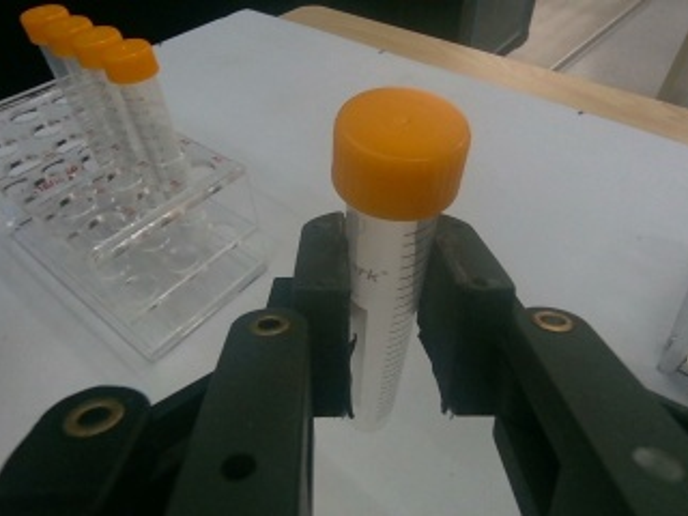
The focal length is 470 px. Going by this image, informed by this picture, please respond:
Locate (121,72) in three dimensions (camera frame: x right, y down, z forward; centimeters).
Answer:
(-8.9, -7.5, 18.8)

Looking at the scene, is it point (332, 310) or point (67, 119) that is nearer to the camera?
point (332, 310)

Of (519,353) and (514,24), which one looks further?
(514,24)

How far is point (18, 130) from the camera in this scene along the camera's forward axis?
24.9 centimetres

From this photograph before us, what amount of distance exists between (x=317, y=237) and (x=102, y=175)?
175 mm

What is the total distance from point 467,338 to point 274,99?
1.200 ft

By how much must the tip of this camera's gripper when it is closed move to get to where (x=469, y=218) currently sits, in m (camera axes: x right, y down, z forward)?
(0.069, -0.031, 0.180)

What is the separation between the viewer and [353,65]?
1.451ft

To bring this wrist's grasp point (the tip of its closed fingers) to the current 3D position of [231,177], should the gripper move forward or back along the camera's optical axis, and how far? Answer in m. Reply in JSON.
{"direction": "forward", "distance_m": 0.104}

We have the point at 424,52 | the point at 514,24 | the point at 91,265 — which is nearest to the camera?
the point at 91,265

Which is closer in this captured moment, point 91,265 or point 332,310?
point 332,310

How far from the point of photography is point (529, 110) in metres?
0.38

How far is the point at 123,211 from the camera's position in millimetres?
200

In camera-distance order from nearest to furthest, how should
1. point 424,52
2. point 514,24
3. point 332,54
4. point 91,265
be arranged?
point 91,265
point 332,54
point 424,52
point 514,24

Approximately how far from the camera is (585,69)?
74.35 inches

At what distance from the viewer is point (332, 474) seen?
19.0 cm

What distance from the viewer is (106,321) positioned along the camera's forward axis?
246 millimetres

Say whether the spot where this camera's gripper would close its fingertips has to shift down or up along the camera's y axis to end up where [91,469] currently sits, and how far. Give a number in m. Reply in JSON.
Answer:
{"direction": "down", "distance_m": 0.017}

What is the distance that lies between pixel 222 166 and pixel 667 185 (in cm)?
28.6

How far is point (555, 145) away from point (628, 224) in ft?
0.29

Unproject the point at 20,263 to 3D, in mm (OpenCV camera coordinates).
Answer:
(-192, 3, 278)

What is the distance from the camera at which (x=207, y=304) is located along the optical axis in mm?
250

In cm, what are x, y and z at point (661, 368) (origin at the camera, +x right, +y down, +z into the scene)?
(14.8, 5.2, 21.5)

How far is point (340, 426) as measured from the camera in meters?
0.20

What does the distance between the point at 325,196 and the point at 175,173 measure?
114mm

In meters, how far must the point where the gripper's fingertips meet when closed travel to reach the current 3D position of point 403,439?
0.11

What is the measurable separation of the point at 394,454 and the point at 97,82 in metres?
0.21
